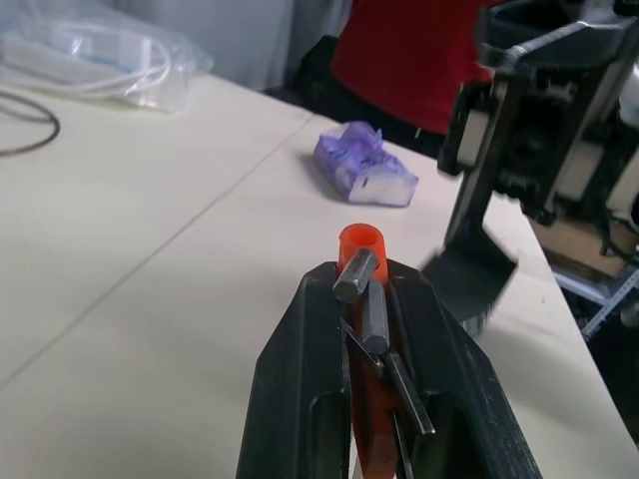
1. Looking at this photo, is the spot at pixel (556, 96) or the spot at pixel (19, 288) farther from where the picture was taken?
I'd go with the spot at pixel (19, 288).
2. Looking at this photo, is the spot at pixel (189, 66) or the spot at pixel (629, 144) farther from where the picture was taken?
I'd go with the spot at pixel (189, 66).
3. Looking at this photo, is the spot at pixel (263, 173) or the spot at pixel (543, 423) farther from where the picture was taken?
I'd go with the spot at pixel (263, 173).
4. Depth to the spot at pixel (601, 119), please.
13.0 cm or so.
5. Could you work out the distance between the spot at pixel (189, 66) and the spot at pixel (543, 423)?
About 56.4 cm, straight-line.
